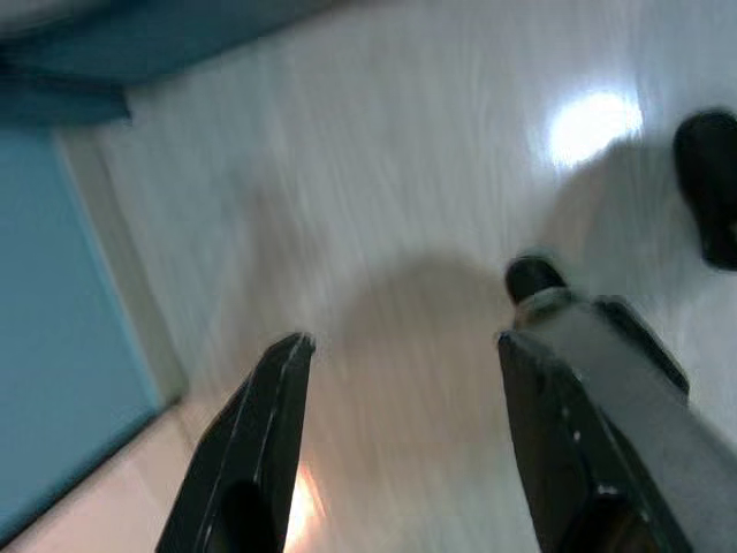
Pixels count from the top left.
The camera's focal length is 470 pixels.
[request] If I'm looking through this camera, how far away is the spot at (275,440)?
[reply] 2.9in
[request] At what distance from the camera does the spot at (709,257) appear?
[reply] 21.0in
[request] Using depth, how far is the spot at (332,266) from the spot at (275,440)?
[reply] 22.9in
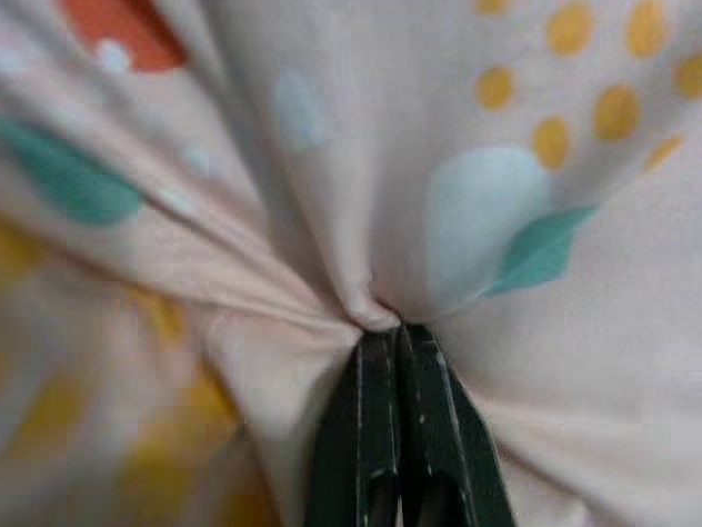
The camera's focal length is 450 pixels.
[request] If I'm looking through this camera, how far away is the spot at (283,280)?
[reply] 3.7in
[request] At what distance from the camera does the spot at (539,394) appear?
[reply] 3.7in
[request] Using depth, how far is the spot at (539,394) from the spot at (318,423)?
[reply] 1.8in
